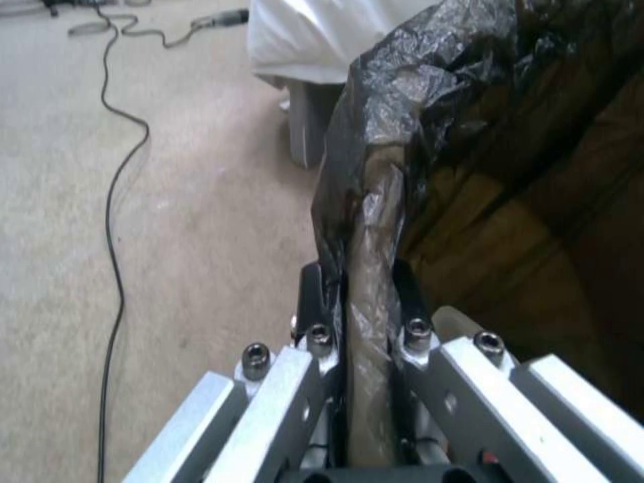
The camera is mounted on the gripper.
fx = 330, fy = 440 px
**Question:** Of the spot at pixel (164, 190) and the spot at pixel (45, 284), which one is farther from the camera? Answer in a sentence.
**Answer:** I'd go with the spot at pixel (164, 190).

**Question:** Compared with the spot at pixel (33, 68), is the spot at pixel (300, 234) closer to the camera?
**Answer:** Yes.

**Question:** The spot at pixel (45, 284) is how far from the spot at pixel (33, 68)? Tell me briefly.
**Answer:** 82.9 cm

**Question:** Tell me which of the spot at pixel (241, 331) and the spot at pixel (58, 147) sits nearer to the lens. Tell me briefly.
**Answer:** The spot at pixel (241, 331), I think.

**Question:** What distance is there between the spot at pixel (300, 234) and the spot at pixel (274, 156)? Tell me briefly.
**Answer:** About 22.6 cm, straight-line.

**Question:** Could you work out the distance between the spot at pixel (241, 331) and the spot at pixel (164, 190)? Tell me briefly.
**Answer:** About 34.4 cm, straight-line.

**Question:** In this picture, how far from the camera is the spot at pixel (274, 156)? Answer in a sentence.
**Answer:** It's 79.6 cm away.

